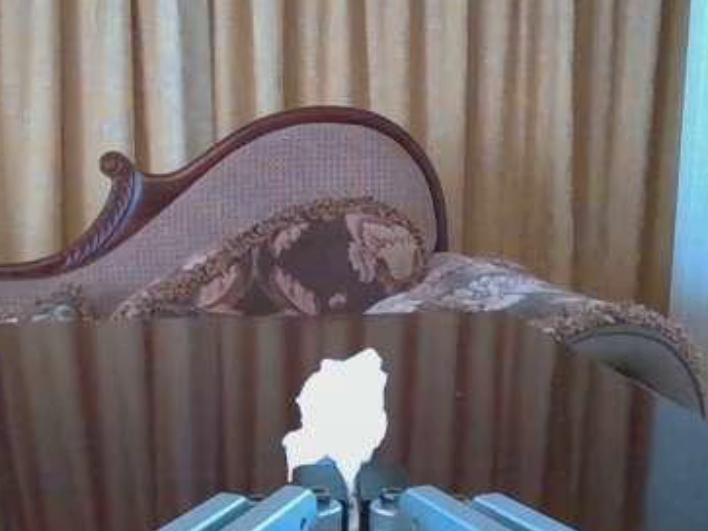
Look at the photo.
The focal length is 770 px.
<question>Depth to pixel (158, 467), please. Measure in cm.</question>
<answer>37.2cm</answer>
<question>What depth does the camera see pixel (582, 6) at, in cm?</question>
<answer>252.9cm</answer>
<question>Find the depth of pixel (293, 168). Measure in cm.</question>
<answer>183.9cm</answer>
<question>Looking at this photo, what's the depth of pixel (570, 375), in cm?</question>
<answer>54.3cm</answer>
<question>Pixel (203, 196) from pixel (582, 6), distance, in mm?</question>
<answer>1451mm</answer>
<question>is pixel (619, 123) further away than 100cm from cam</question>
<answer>Yep</answer>
